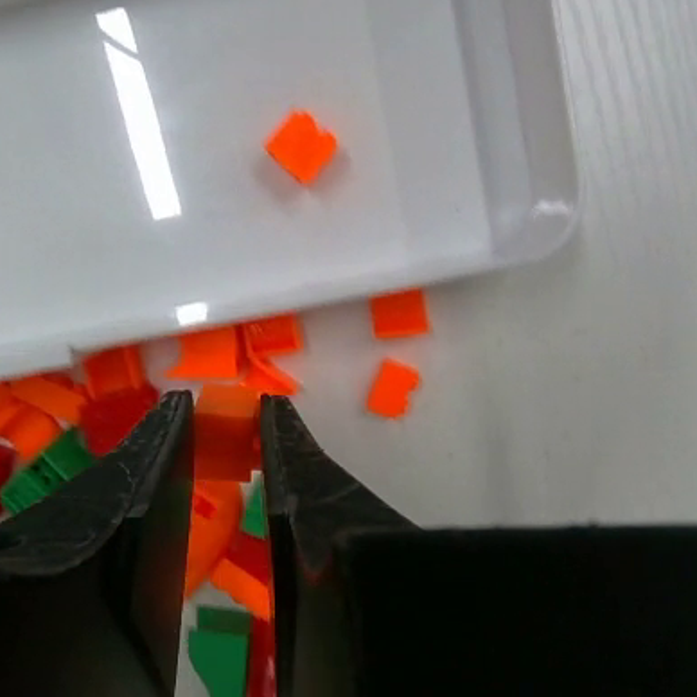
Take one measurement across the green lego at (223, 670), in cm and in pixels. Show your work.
Actual size ≈ 1.6 cm
Edge pixels: (195, 668), (246, 672)
Apparent size = √((246 − 195)² + (672 − 668)²) = 51 px
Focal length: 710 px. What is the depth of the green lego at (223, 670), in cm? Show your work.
Distance from the camera = focal length × actual size / apparent size = 710 × 1.6 / 51 = 22.3 cm
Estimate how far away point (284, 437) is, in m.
0.11
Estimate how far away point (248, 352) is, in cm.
20.9
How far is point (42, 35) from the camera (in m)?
0.21
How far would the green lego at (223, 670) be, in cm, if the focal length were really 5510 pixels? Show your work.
Distance from the camera = focal length × actual size / apparent size = 5510 × 1.6 / 51 = 172.9 cm
